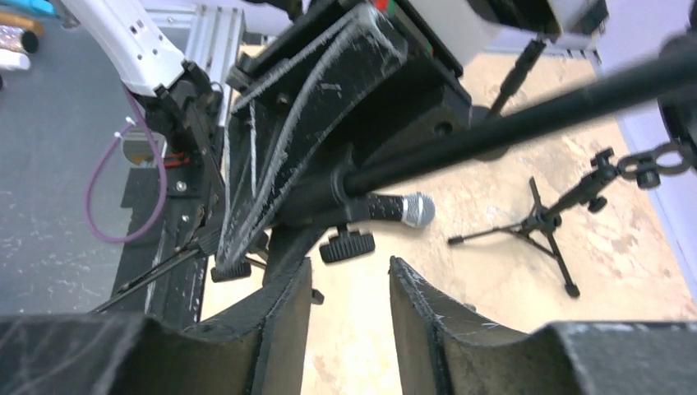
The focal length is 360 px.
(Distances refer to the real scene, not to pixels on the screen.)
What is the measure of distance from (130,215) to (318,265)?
0.903 feet

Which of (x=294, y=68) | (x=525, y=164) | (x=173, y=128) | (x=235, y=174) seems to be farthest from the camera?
(x=525, y=164)

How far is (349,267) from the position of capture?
50.1 centimetres

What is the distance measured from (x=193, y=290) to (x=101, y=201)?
193 mm

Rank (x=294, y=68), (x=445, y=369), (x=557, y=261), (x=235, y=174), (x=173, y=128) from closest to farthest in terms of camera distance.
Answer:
1. (x=445, y=369)
2. (x=294, y=68)
3. (x=235, y=174)
4. (x=173, y=128)
5. (x=557, y=261)

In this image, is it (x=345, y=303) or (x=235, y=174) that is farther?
(x=345, y=303)

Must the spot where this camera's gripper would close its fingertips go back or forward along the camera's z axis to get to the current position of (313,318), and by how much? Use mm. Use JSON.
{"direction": "forward", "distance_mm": 319}

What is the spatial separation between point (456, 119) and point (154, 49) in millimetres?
390

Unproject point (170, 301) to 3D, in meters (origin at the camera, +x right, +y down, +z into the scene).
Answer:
(-0.239, 0.128, 0.459)

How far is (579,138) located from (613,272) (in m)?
0.245

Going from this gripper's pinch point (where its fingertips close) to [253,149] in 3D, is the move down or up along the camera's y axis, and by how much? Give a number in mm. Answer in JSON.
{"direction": "up", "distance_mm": 50}

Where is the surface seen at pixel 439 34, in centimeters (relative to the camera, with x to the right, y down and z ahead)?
(3.4, -6.7, 14.2)

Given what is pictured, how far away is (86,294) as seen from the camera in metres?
0.451

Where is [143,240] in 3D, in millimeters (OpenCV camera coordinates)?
(-291, 52, 486)

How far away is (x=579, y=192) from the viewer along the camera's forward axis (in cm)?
40.2

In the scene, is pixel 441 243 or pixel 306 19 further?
pixel 441 243

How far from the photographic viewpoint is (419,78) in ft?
0.468

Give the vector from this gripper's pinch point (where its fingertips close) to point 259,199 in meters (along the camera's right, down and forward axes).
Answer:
(-0.038, -0.027, 0.001)

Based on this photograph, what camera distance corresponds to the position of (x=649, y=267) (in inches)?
21.18

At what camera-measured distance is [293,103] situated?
6.17 inches

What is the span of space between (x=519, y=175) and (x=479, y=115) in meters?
0.123

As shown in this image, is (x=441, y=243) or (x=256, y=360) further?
(x=441, y=243)

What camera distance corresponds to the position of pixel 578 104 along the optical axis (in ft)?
0.278

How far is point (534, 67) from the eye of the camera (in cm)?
70.2

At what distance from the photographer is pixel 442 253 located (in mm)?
520

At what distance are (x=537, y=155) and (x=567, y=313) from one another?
10.41 inches

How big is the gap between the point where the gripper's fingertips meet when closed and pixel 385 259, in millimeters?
368
